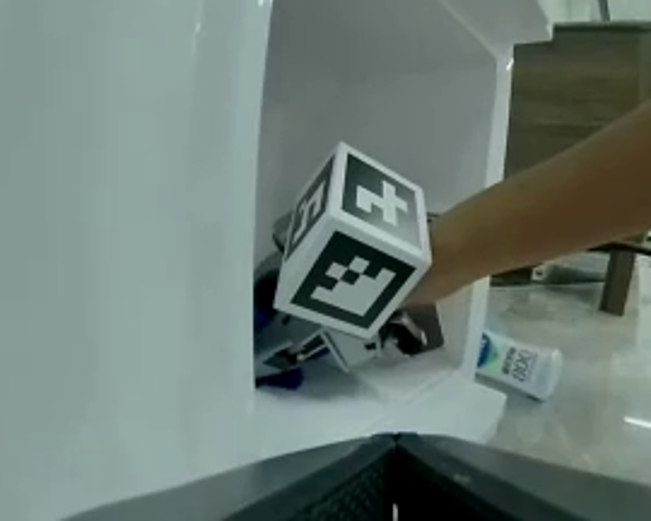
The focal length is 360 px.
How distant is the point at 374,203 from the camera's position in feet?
0.616

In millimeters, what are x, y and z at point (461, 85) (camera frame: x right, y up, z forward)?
(118, 158, 291)

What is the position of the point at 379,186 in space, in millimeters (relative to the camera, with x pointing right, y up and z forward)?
(29, 41, 197)

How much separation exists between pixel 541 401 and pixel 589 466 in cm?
12.4

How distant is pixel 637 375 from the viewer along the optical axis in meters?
0.437

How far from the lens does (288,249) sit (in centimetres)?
21.1

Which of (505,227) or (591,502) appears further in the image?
(505,227)

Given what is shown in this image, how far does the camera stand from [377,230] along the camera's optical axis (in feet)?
0.583

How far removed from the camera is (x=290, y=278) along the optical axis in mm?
189

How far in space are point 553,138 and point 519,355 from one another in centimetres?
68.5

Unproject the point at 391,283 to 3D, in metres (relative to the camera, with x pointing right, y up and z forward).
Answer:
(0.035, -0.012, 0.193)

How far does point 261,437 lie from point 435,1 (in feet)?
0.994

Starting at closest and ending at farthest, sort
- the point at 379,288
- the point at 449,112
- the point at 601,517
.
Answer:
the point at 601,517 → the point at 379,288 → the point at 449,112

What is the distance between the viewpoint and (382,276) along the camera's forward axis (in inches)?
7.45

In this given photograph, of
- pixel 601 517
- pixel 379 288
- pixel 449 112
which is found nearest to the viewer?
pixel 601 517

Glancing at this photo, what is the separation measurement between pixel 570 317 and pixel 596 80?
0.594 meters

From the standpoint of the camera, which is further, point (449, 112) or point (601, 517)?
point (449, 112)

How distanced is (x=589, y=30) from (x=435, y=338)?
0.938 m

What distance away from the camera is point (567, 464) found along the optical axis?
275mm

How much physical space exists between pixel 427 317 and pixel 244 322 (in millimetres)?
166

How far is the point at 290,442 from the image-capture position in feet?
0.706

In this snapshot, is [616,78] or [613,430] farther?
[616,78]

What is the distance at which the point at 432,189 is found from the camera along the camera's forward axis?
32.6 centimetres
